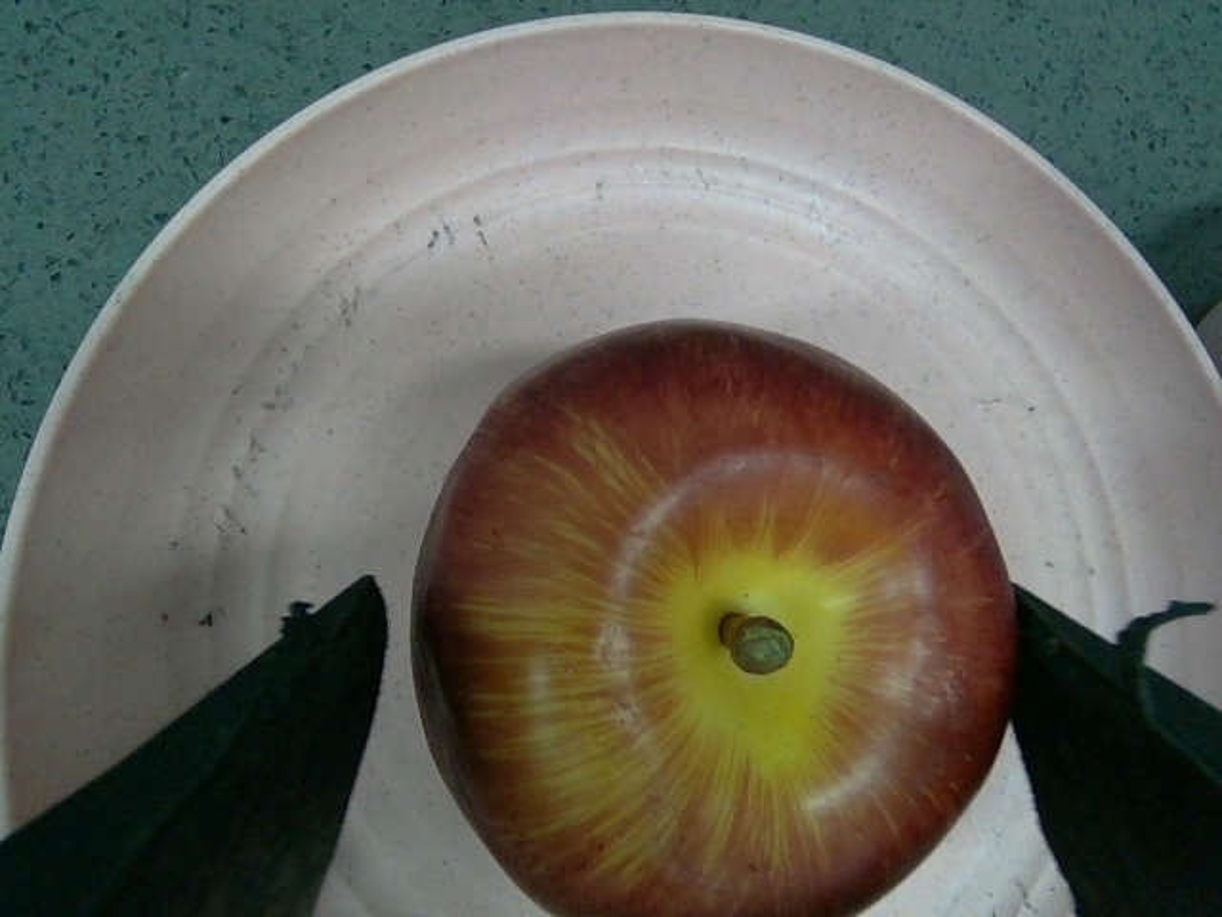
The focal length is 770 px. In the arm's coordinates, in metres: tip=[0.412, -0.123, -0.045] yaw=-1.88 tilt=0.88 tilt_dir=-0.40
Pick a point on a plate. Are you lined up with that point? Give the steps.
Plate: at (520, 191)
Spot straight below the gripper: (686, 608)
Error right in the picture ≈ -0.027 m
Error up in the picture ≈ 0.088 m
Picture right, in the arm's axes = (cos(yaw), sin(yaw)) = (cos(-1.88), sin(-1.88)) = (-0.304, -0.953)
Picture up, in the arm's axes = (-sin(yaw), cos(yaw)) = (0.953, -0.304)
Move = error right * picture right + error up * picture up = -0.027 * (-0.304, -0.953) + 0.088 * (0.953, -0.304) = (0.092, -0.001) m
New position = tip + move = (0.412, -0.123) + (0.092, -0.001) = (0.504, -0.124) m
Distance to move = sqrt(0.092^2 + (-0.001)^2) = 0.092 m
Lined up (within 0.02 m)? 0.092 >= 0.02, so no
